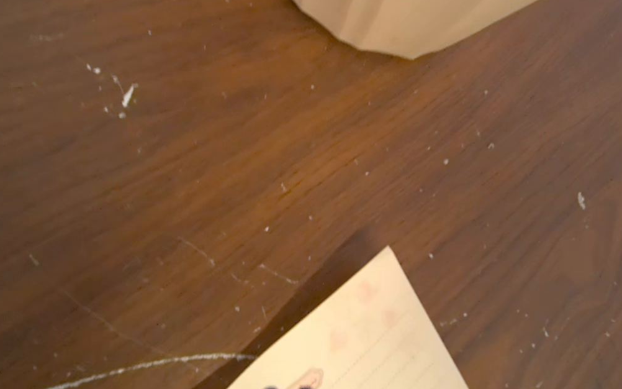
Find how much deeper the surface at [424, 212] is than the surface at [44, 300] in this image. The surface at [424, 212] is more remote from the camera than the surface at [44, 300] by 86mm.
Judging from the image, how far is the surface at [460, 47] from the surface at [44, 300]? The Euclidean distance from the surface at [460, 47] to the surface at [44, 300] measures 252mm.
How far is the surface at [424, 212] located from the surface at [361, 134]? A straight line from the surface at [424, 212] to the surface at [361, 134] would be 50mm long.
